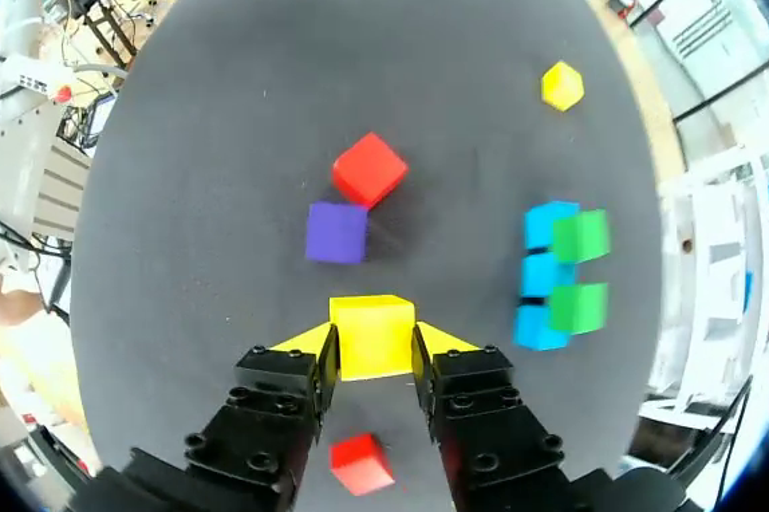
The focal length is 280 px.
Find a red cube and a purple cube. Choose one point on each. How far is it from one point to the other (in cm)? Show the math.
Red cube: pixel (369, 169), depth ≈ 15.2 cm
Purple cube: pixel (336, 225), depth ≈ 14.4 cm
Gap in the image plane ≈ 3.4 cm
Depth gap = 15.2 − 14.4 = 0.8 cm
Straight-line distance = √(gap in the image plane² + depth gap²) = √(3.4² + 0.8²) = 3.5 cm
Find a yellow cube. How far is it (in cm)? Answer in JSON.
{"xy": [562, 89], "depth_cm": 21.2}
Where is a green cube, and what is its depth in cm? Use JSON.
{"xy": [578, 306], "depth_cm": 13.7}
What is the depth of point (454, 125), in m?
0.202
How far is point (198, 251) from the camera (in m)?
0.156
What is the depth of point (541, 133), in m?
0.219
